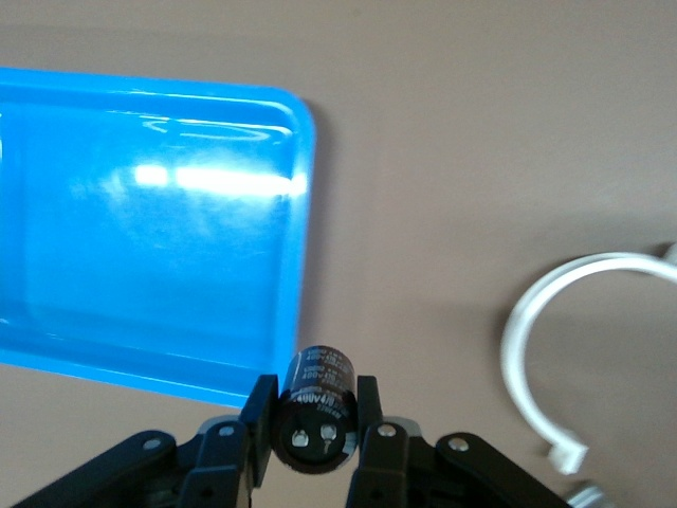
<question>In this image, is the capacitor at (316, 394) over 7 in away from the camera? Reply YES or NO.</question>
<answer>NO</answer>
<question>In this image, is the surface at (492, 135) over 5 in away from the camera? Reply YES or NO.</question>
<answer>YES</answer>
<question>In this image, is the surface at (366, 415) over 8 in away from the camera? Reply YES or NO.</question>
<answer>NO</answer>
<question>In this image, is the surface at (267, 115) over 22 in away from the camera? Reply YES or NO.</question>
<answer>NO</answer>
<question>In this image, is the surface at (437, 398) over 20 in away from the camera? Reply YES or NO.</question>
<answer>NO</answer>
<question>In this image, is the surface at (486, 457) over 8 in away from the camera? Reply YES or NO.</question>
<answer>NO</answer>
